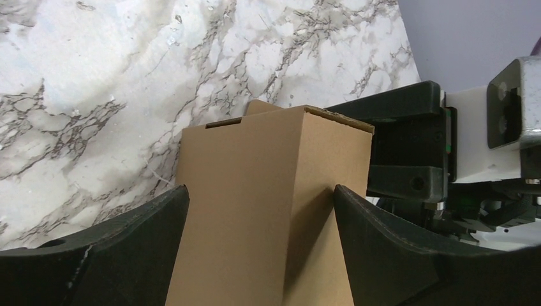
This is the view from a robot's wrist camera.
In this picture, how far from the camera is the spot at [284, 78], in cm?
36.7 cm
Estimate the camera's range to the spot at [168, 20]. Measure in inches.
10.6 in
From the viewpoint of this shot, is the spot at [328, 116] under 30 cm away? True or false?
True
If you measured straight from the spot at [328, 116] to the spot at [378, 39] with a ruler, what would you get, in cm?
45.1 cm
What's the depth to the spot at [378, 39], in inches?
20.2 in
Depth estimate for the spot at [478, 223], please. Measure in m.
0.273 m
